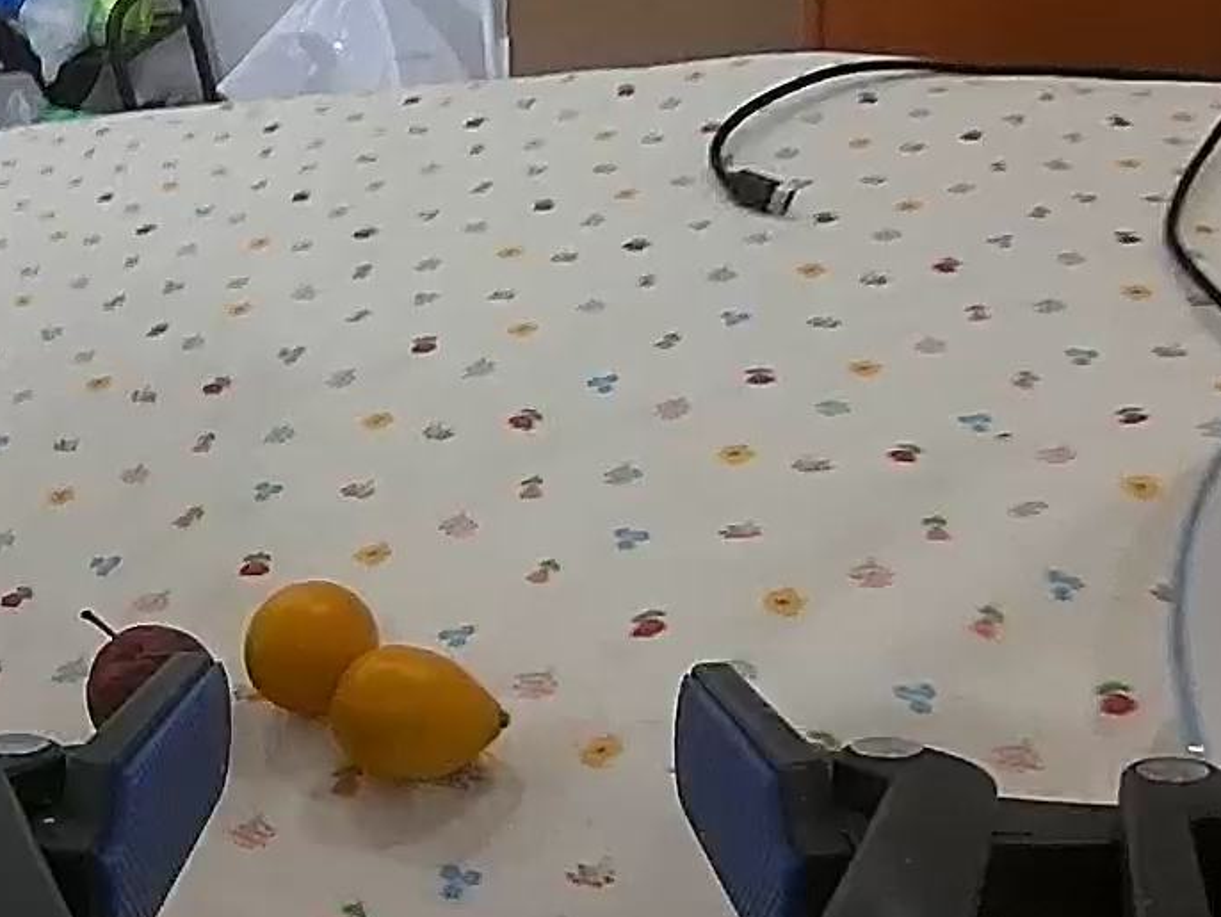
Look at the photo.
Tell me the distance from the camera to the orange at pixel <314, 625>. Give it in centimeters.
Answer: 23.2 centimetres
Tell me the distance from the camera to the little yellow fruit at pixel <412, 714>. Give it in centimeters.
Answer: 21.4 centimetres
Hey, how wide's the little yellow fruit at pixel <412, 714>, in centimeters?
Answer: 2.5 centimetres
